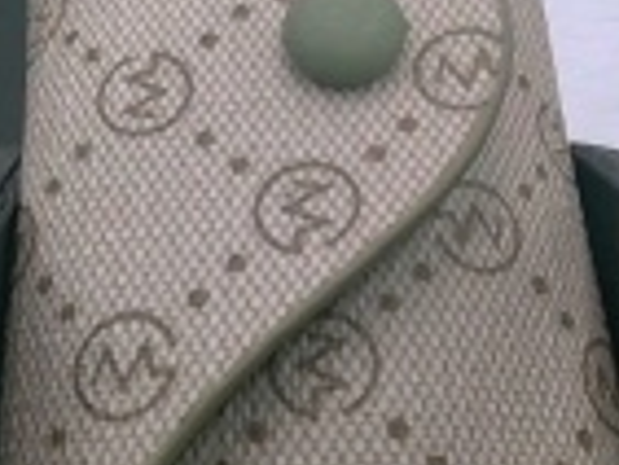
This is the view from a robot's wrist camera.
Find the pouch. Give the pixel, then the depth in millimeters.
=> (309, 160), 73 mm
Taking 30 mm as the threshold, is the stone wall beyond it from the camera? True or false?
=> can't see any stone wall
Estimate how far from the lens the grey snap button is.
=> 74 mm
